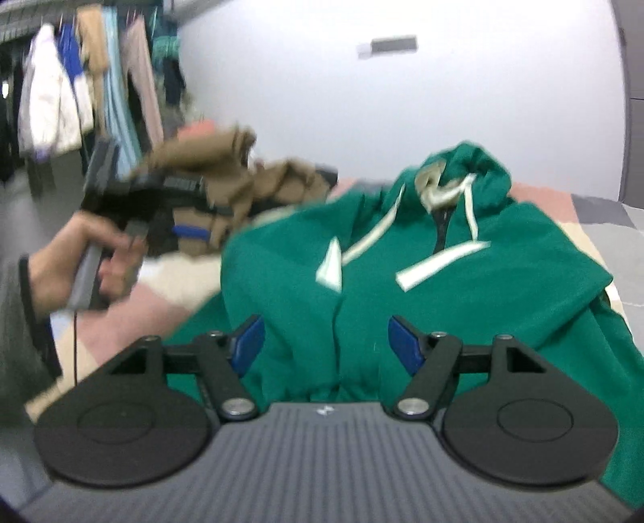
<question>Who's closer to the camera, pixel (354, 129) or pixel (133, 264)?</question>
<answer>pixel (133, 264)</answer>
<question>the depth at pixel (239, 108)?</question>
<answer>approx. 193.6 cm</answer>
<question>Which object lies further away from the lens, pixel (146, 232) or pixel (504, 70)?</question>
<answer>pixel (504, 70)</answer>
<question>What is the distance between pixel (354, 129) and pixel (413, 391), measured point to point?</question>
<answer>approx. 183.5 cm</answer>
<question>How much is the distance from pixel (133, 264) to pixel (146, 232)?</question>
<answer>approx. 4.5 cm</answer>
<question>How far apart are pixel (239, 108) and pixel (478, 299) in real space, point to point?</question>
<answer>approx. 211.2 cm</answer>
